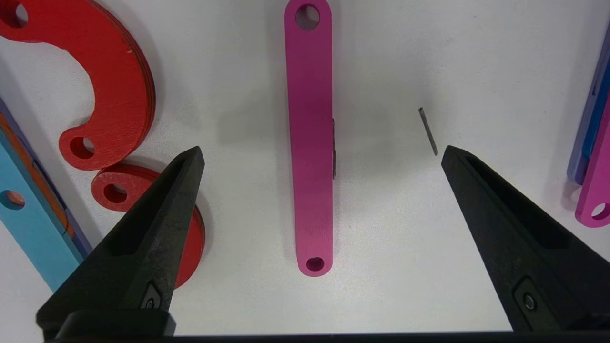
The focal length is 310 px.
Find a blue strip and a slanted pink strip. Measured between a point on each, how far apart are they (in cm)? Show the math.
Blue strip: pixel (24, 215), depth ≈ 13.1 cm
Slanted pink strip: pixel (310, 138), depth ≈ 12.7 cm
Difference in the image plane ≈ 12.7 cm
Depth difference = 13.1 − 12.7 = 0.4 cm
Distance = √(difference in the image plane² + depth difference²) = √(12.7² + 0.4²) = 12.7 cm
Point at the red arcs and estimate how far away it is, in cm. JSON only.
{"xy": [119, 81], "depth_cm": 11.6}
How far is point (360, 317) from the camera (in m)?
0.181
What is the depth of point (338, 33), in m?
0.121
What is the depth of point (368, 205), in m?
0.152
